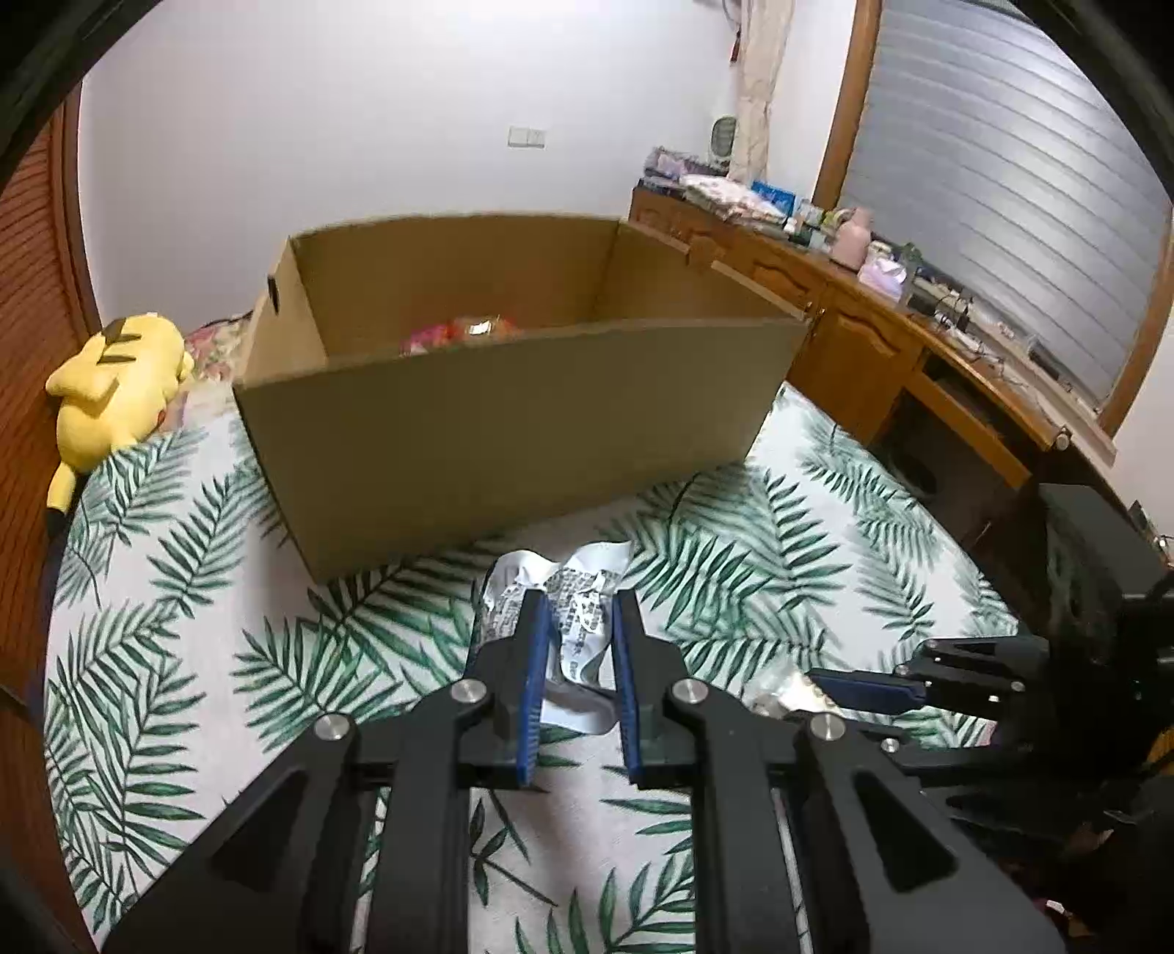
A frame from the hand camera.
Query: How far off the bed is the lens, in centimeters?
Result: 19.8 cm
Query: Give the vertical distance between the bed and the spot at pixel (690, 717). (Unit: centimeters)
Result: 12.2 cm
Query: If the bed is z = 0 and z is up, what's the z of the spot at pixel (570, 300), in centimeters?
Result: 3.2 cm
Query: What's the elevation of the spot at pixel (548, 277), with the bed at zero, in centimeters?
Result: 5.7 cm
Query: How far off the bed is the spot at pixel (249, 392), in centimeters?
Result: 12.0 cm
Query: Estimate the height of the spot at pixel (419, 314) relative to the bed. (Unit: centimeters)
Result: 3.3 cm
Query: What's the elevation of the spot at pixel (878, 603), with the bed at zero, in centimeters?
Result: 0.0 cm
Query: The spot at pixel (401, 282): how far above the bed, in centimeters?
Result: 6.5 cm
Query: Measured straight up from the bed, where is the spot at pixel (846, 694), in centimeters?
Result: 4.0 cm
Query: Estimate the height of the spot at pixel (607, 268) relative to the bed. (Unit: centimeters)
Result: 6.8 cm
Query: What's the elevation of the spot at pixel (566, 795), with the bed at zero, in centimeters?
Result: 0.0 cm
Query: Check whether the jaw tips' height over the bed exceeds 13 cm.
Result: no
